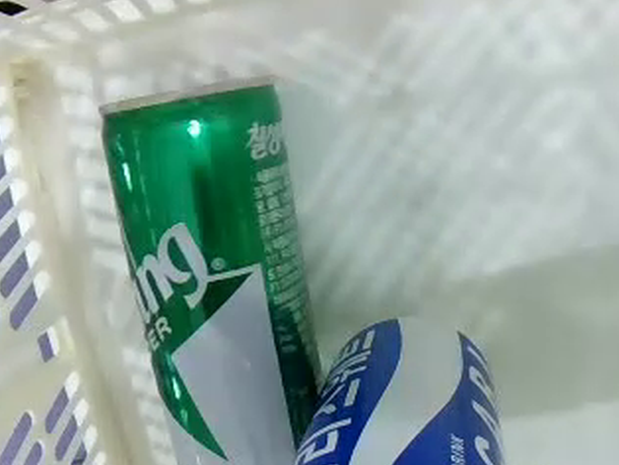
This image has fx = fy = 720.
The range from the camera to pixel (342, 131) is 22.2 cm.
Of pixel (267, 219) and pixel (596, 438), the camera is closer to pixel (267, 219).
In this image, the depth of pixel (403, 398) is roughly 15.1 cm.
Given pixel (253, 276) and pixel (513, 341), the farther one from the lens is pixel (513, 341).
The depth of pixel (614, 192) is 20.4 cm.
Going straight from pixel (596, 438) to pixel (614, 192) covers 8.7 cm.
